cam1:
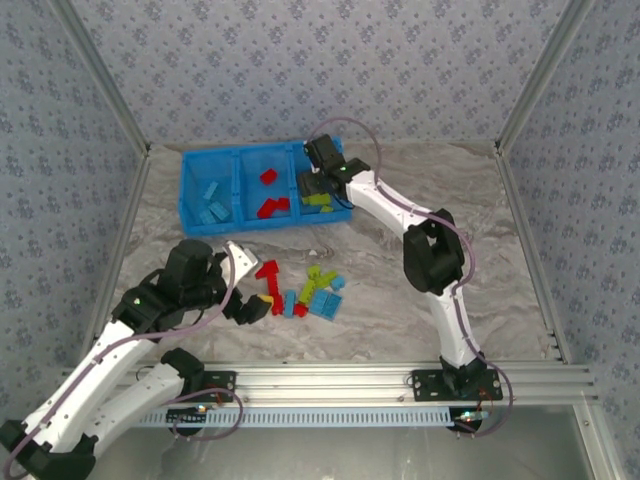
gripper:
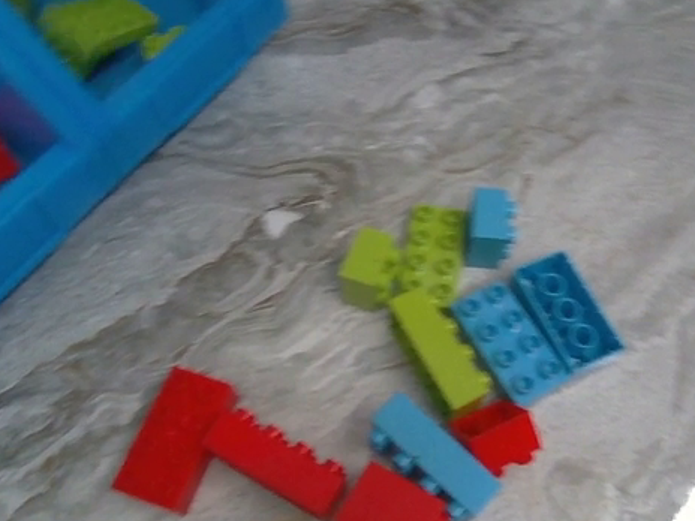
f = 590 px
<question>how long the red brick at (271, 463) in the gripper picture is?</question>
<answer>65 mm</answer>
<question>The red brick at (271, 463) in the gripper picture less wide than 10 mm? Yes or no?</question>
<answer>no</answer>
